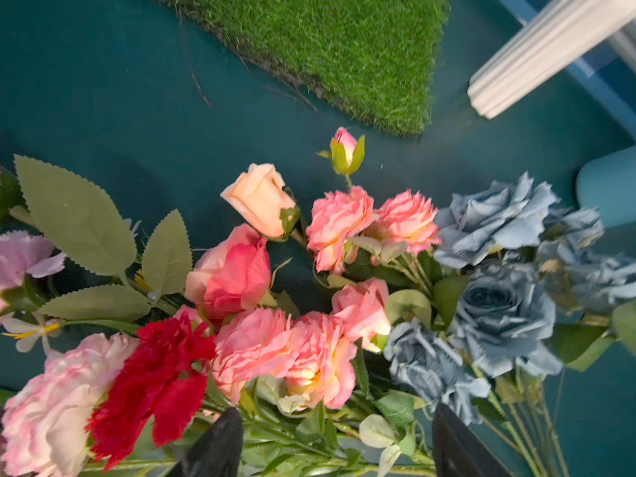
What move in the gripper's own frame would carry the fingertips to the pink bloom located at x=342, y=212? right 5 mm, up 27 mm, forward 126 mm
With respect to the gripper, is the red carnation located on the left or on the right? left
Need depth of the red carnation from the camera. 125 mm
